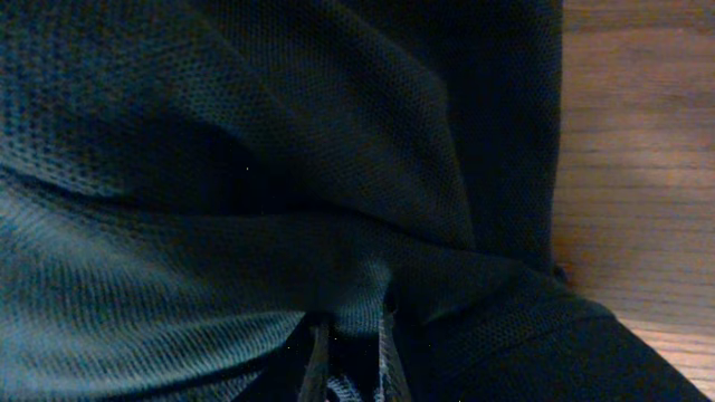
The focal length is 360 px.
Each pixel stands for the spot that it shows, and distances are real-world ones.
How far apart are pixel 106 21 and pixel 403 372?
8.1cm

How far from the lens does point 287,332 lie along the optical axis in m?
0.090

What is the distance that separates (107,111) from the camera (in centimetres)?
6.8

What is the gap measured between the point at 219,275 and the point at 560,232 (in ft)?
0.307

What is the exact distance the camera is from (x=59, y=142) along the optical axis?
6.5 centimetres

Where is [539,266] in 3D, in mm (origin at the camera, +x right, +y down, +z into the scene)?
(55, 20, 107)

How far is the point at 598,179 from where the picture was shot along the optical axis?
0.097 m

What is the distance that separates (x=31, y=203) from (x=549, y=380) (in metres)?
0.112

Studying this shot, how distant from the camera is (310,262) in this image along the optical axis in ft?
0.288

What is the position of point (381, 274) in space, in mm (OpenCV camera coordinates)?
(7, 19, 92)

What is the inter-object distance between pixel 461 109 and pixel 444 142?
12mm

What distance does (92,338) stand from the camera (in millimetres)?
82

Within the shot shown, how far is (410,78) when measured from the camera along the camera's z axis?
0.090 metres

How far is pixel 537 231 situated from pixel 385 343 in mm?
59

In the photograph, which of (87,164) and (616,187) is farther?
(616,187)

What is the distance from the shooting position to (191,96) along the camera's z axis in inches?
2.95

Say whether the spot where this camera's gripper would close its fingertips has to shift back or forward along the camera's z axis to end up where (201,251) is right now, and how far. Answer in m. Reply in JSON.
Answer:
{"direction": "back", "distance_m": 0.017}

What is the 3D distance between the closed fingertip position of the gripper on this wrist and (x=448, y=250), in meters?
0.033

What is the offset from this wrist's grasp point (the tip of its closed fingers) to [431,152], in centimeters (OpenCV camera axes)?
(2.1, -4.7, 0.0)

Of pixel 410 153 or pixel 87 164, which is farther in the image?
pixel 410 153

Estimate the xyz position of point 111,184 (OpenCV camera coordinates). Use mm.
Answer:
(-48, -3, 71)

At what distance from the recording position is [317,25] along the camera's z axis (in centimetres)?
8.4

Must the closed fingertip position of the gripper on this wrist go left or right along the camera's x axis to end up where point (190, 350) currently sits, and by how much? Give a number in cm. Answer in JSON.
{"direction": "left", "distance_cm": 3.9}

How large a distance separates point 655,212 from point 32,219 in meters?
0.147

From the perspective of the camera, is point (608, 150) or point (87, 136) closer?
point (87, 136)
